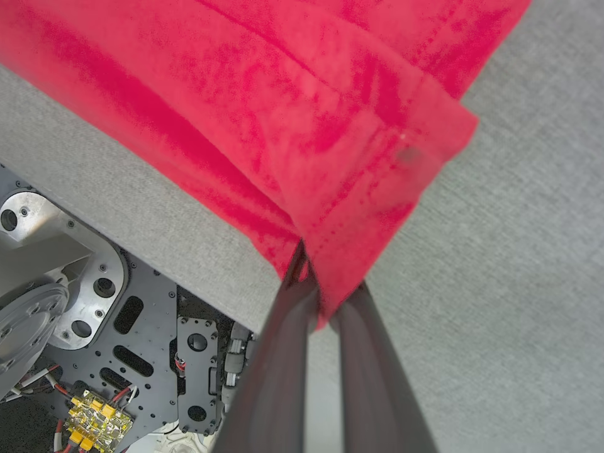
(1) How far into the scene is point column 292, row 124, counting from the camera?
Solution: Roughly 11.3 cm from the viewpoint.
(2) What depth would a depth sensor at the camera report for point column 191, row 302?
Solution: Around 34.2 cm.
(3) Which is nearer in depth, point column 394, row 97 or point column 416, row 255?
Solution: That's point column 394, row 97.
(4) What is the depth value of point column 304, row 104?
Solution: Approximately 11.1 cm.
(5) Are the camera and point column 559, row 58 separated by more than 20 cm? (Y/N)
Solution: N
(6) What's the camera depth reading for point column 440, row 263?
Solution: Point column 440, row 263 sits about 12.4 cm away.
